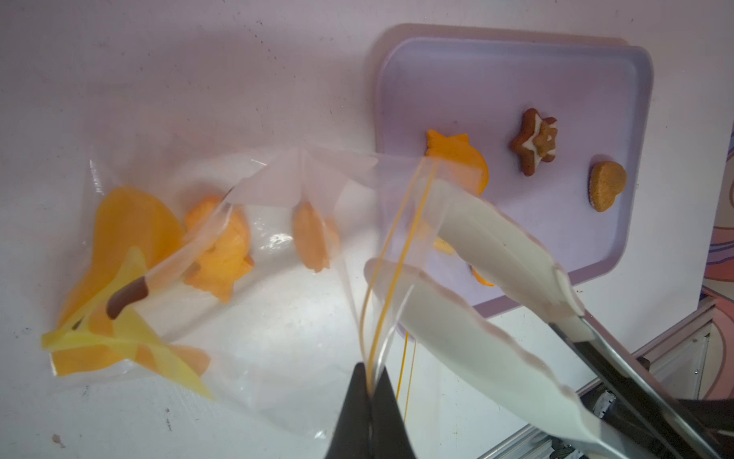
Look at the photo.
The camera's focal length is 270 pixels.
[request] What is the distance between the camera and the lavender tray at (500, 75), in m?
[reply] 0.224 metres
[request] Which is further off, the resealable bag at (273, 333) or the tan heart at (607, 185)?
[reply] the tan heart
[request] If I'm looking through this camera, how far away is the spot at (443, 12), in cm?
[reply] 19.5 centimetres
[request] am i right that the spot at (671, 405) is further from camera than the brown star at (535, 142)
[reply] nope
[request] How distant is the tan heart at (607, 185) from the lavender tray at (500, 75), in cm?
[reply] 17.8 centimetres
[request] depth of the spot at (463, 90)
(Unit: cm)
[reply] 21.4 centimetres
